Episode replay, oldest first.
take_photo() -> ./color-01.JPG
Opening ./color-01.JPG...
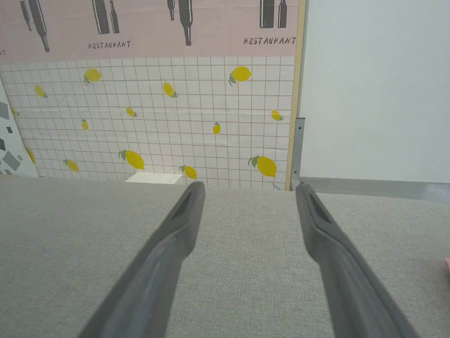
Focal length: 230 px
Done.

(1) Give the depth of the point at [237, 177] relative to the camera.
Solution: ~38.8 inches
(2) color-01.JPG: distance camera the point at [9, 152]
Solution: ~47.6 inches
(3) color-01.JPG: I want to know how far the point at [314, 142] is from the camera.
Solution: ~40.1 inches
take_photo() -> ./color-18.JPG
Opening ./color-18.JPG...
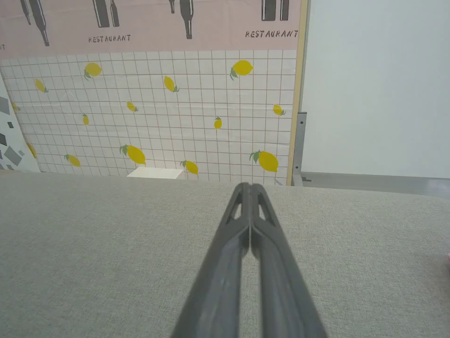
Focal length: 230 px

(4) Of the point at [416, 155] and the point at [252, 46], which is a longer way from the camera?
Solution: The point at [416, 155]
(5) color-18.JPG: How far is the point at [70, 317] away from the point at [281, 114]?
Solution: ~31.3 inches
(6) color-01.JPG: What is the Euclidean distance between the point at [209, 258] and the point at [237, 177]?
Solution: ~27.8 inches
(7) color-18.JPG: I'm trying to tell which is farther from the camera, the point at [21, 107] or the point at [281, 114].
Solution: The point at [21, 107]
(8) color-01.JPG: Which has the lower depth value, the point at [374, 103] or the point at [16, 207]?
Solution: The point at [16, 207]
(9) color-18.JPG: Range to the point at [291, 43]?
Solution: ~29.3 inches
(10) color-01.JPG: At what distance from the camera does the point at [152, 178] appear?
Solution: ~40.5 inches
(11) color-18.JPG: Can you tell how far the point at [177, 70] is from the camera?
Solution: ~34.1 inches
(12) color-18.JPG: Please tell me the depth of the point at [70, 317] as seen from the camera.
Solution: ~8.8 inches
